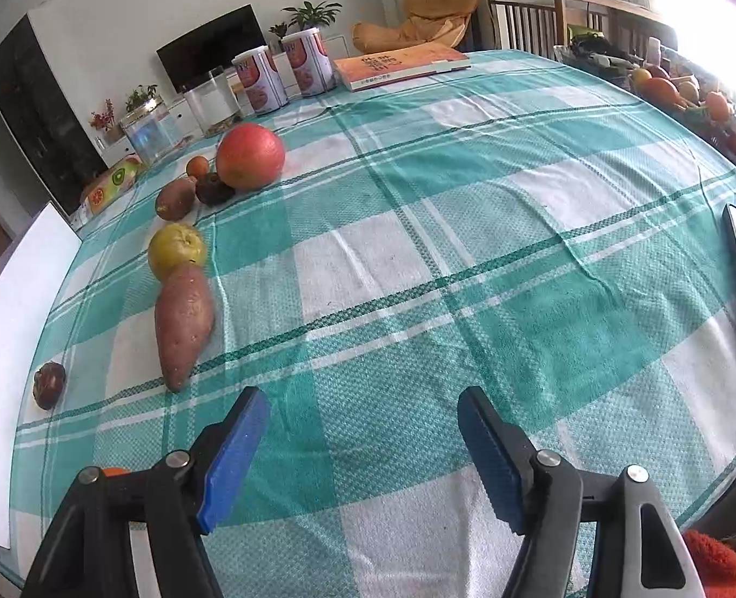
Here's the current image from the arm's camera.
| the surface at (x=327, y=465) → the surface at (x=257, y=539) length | 2 inches. |
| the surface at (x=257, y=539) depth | 4 inches. |
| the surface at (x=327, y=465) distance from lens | 5 inches. |
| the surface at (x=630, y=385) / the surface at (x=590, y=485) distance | 3 inches. |
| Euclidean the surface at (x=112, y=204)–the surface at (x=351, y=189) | 20 inches. |
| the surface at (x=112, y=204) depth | 18 inches. |
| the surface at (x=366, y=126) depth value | 13 inches. |
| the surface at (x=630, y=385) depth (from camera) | 5 inches. |
